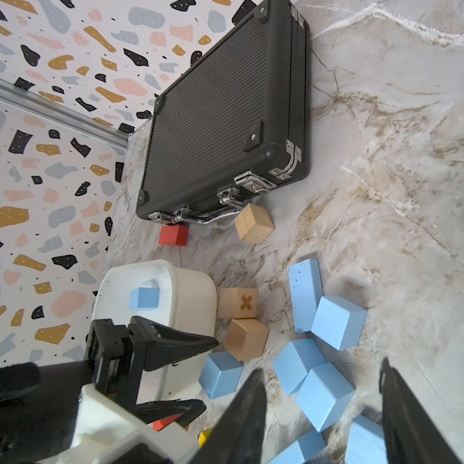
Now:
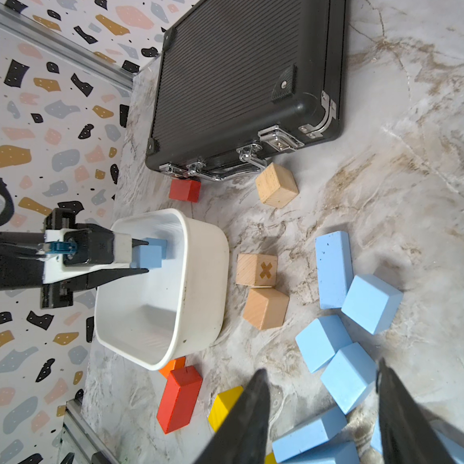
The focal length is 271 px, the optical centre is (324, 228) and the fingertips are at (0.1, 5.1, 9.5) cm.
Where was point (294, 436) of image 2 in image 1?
[274, 462]
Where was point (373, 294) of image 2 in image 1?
[336, 311]
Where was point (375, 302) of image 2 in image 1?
[338, 318]
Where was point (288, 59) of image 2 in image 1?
[257, 116]
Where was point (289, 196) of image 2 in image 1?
[266, 232]
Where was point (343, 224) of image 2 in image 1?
[313, 253]
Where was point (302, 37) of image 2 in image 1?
[267, 98]
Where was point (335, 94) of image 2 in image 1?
[300, 141]
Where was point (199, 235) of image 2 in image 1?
[185, 279]
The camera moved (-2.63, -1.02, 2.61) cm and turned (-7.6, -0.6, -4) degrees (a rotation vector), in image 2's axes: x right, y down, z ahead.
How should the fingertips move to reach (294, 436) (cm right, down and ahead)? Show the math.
Match in image 1: (274, 462)
Lens distortion: small
Without the rotation = (274, 462) rotated by (7.6, 0.6, 4) degrees = (268, 402)
Disparity in y = 402 − 436 = -34 px
Pixels from centre = 402 − 228 = 174 px
Depth = (focal length × move down − pixels from centre × move ahead) / disparity = (271 × (-1.02) − 174 × 2.61) / (-34) = (-276.42 − 454.14) / (-34) = -730.56 / (-34) = 21.5 cm
Right of the camera ≈ -2.3 cm
Down from the camera ≈ 15.4 cm
Offset = (right, down, depth) − fingertips = (-2.3, 15.4, 21.5) − (0.1, 5.1, 9.5) = (-2.4, 10.3, 12.0) cm
Between the fingers? no
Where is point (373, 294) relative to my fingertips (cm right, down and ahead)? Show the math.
Match in image 1: (336, 311)
Lens distortion: small
Without the rotation = (336, 311) rotated by (7.6, 0.6, 4) degrees = (334, 274)
Disparity in x = 334 − 373 = -39 px
Pixels from centre = 334 − 324 = 10 px
Depth = (focal length × move right − pixels from centre × move ahead) / disparity = (271 × (-2.63) − 10 × 2.61) / (-39) = (-712.73 − 26.1) / (-39) = -738.83 / (-39) = 18.9 cm
Right of the camera ≈ 3.4 cm
Down from the camera ≈ 4.3 cm
Offset = (right, down, depth) − fingertips = (3.4, 4.3, 18.9) − (0.1, 5.1, 9.5) = (3.3, -0.8, 9.4) cm
Between the fingers? no
